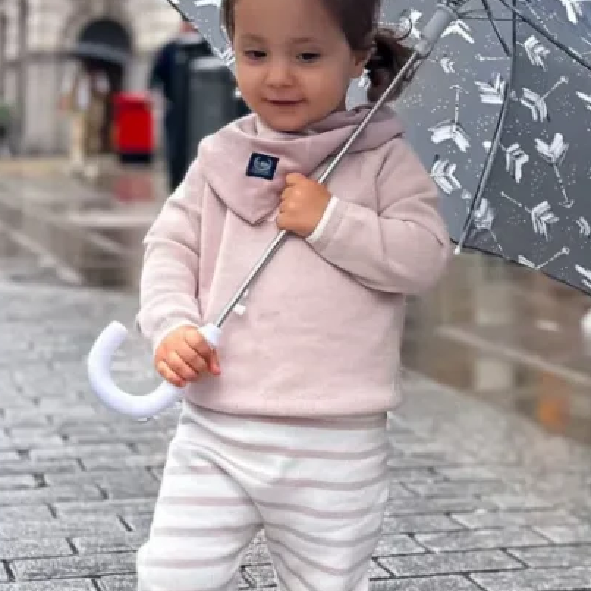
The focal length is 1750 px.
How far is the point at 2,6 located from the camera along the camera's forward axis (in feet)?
188

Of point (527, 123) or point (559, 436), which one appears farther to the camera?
point (559, 436)

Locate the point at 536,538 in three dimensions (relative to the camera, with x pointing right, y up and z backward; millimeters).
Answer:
(556, -563, -4061)

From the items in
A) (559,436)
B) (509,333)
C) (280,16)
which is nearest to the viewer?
(280,16)

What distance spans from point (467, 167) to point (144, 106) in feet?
88.7

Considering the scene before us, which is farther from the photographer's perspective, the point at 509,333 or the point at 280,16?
the point at 509,333

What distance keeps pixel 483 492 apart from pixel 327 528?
2118 mm

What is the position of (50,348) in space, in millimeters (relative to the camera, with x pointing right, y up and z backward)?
(-952, -204, -6872)

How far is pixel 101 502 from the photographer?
4.32 metres

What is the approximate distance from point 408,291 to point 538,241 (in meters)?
0.32

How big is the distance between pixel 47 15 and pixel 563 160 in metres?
47.1

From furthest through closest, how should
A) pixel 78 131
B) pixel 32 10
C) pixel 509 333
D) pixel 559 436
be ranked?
pixel 32 10, pixel 78 131, pixel 509 333, pixel 559 436

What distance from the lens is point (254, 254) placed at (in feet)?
8.08

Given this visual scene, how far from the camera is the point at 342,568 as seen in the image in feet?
8.16

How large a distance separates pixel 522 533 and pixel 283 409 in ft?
6.00

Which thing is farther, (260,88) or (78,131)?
(78,131)

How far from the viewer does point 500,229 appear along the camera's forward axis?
273 cm

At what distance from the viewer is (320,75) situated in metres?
2.40

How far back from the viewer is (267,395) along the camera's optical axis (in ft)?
7.95

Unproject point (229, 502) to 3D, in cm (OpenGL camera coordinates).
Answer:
(-9, -29, -247)

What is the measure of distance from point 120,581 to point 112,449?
1.36 meters

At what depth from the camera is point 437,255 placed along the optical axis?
2.49 metres

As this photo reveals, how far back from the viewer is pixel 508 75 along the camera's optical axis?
2.73 meters
